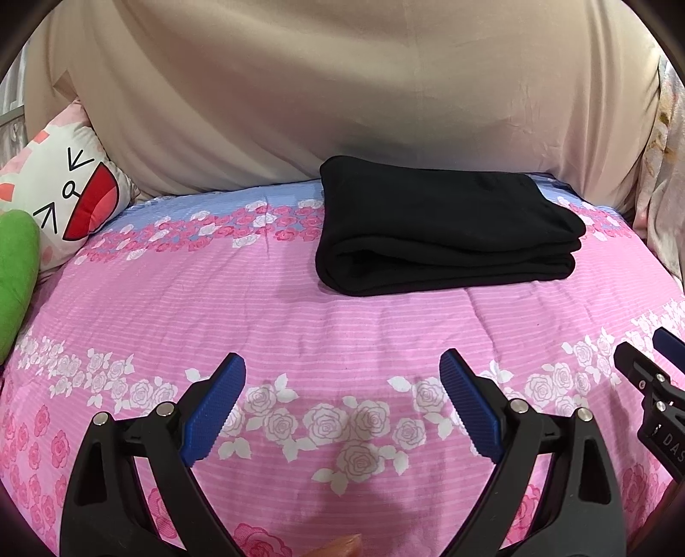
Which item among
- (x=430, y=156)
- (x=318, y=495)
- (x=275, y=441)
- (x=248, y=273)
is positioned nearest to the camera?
(x=318, y=495)

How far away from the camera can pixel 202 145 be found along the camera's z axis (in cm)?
39.1

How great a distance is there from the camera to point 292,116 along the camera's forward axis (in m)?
0.342

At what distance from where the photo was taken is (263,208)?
39.1 centimetres

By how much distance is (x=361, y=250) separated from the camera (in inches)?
7.96

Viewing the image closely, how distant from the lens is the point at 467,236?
20.1 centimetres

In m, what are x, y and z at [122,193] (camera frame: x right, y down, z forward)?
(-0.525, -0.203, 0.450)

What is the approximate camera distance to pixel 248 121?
1.161 ft

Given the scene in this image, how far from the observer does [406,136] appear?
1.170 ft

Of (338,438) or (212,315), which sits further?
(212,315)

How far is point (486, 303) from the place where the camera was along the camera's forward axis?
206 mm

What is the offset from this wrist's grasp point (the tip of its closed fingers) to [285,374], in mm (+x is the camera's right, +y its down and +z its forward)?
(-37, 31, 37)

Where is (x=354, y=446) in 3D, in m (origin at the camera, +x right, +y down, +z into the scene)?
(0.008, 0.095, 0.127)

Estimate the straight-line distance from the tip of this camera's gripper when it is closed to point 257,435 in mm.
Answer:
77

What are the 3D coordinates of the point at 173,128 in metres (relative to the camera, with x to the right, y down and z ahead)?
(-0.306, -0.272, 0.355)

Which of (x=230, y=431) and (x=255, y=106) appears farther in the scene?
(x=255, y=106)

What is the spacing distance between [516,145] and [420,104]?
0.641 ft

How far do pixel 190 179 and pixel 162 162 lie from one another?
79 millimetres

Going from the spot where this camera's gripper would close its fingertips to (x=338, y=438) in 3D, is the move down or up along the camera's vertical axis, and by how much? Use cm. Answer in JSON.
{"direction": "down", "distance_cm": 5.8}

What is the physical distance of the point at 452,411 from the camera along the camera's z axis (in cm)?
13.7

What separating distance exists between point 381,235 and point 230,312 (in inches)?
5.69

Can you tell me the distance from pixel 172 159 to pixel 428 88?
475 millimetres

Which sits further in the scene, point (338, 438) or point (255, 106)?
point (255, 106)

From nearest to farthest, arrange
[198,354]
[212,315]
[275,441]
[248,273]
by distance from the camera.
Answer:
1. [275,441]
2. [198,354]
3. [212,315]
4. [248,273]

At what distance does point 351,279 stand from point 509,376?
0.487ft

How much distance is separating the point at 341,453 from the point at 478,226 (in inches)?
8.38

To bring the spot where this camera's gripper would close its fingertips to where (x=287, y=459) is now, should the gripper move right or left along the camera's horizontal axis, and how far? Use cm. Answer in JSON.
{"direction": "left", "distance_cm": 3.0}
